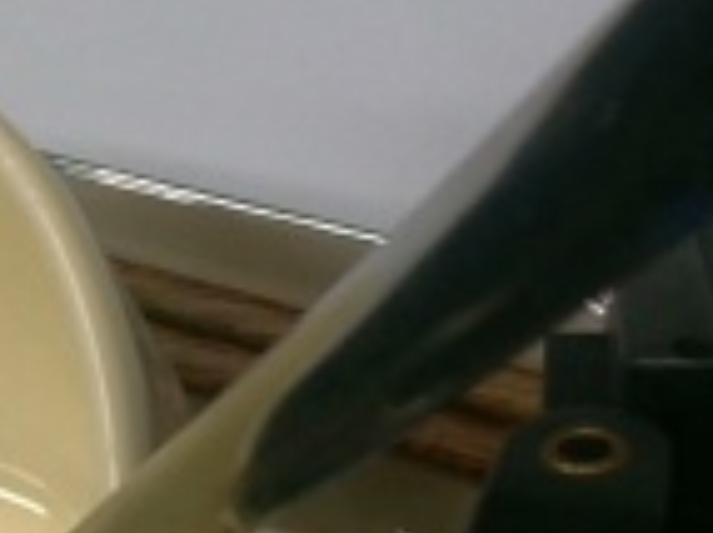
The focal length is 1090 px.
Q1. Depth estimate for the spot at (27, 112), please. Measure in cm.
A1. 18.9 centimetres.

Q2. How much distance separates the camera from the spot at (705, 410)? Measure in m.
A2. Around 0.074 metres.

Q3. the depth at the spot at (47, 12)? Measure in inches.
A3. Its depth is about 7.9 inches.

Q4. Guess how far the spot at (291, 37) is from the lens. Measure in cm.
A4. 18.1 centimetres or so.

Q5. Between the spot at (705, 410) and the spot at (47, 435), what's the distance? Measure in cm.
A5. Roughly 7.2 centimetres.

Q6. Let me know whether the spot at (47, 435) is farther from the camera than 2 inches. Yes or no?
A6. yes

